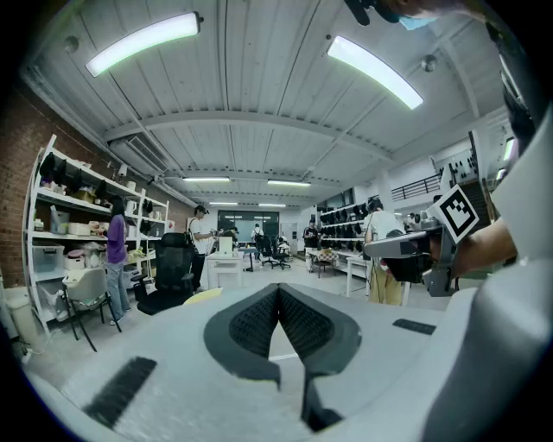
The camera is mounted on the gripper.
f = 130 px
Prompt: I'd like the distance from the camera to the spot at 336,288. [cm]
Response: 253.0

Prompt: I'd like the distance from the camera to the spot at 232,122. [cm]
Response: 158.7

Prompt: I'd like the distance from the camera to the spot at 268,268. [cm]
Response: 443.8

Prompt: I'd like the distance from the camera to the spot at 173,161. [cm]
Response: 254.9

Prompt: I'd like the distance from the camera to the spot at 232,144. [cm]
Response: 241.2

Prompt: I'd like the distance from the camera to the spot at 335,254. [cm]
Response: 350.2

